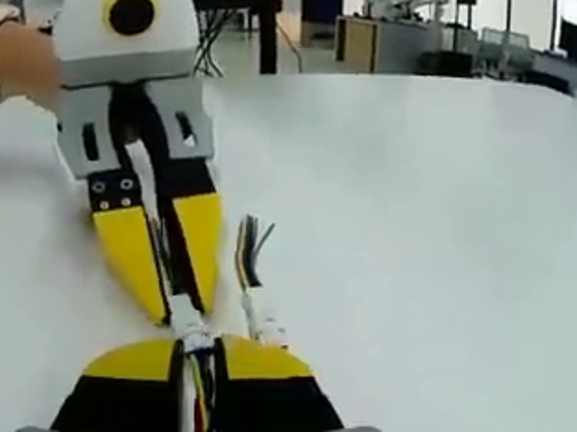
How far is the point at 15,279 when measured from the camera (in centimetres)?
15.3

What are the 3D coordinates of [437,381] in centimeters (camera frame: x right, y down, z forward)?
(6.1, 6.4, 13.5)

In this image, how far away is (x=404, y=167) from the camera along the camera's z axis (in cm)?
31.1

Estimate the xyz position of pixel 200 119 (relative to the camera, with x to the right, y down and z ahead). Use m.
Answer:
(-0.044, -0.049, 0.190)

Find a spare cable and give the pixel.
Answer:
(252, 283)

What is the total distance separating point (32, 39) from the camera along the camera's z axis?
0.20 metres

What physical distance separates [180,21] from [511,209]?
0.26 m

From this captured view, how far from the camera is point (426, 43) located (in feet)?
15.59

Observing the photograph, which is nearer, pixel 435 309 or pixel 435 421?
pixel 435 421

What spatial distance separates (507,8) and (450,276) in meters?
6.21

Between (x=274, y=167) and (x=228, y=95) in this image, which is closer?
(x=274, y=167)

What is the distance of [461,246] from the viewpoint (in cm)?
21.6

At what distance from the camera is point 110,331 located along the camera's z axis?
0.14 meters

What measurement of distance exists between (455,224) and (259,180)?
0.14m

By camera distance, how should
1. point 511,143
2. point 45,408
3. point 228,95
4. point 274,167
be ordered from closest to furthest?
point 45,408
point 274,167
point 511,143
point 228,95

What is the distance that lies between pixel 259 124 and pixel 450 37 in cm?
551.6

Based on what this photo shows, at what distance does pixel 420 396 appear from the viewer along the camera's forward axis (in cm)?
12.9

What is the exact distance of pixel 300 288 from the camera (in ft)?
0.58
